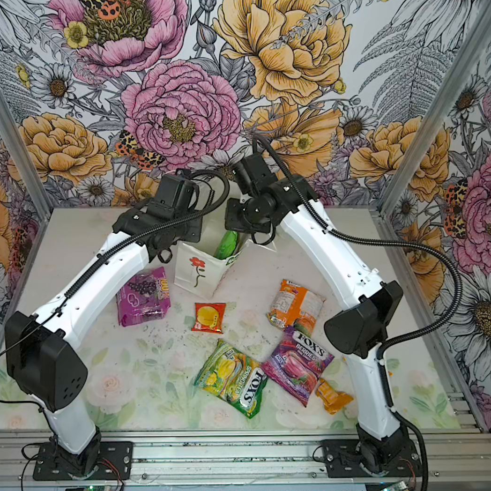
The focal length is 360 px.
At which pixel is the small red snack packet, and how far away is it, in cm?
(209, 317), 94.6 cm
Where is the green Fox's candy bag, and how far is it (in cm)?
(227, 373), 84.6 cm
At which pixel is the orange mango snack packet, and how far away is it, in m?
(294, 305), 0.953 m
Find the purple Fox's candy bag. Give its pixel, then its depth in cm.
(296, 365), 85.9 cm
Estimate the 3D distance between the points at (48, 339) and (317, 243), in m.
0.41
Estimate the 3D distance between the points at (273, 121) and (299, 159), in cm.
17.2
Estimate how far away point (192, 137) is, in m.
1.06
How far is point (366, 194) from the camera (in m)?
1.25
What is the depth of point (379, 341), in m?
0.60
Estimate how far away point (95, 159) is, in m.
1.10
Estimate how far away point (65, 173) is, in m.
1.15
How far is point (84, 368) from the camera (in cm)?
49.2
